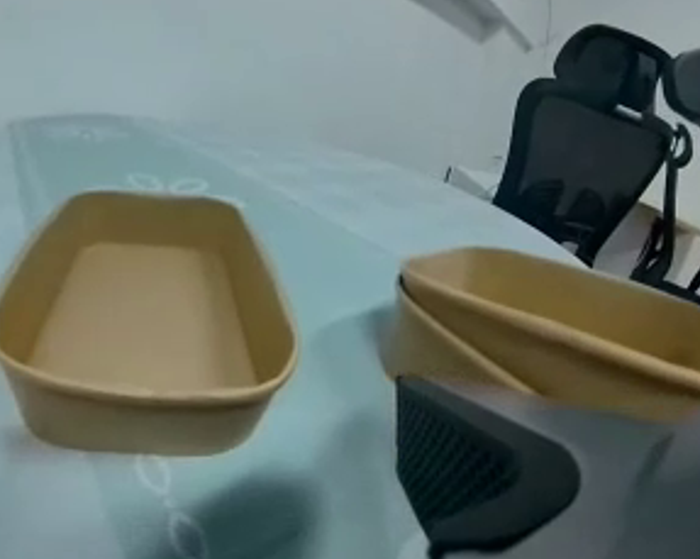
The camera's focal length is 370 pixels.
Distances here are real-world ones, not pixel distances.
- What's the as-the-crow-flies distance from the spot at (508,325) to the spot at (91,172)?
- about 0.42 m
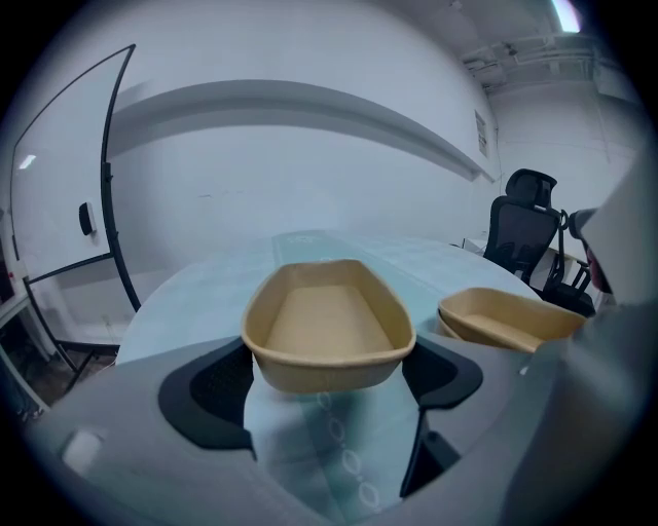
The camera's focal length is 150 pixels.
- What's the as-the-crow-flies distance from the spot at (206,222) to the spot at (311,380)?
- about 0.89 m
